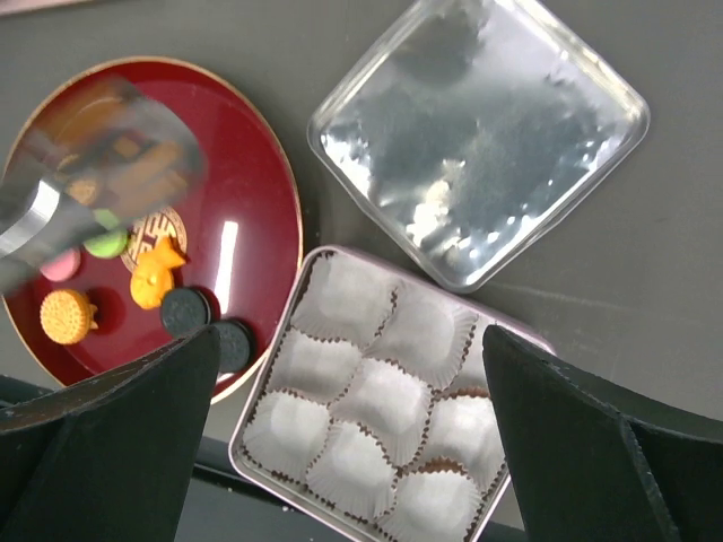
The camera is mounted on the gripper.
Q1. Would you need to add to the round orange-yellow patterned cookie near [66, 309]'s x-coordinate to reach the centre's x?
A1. yes

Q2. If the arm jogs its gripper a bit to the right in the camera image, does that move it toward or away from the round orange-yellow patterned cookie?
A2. away from

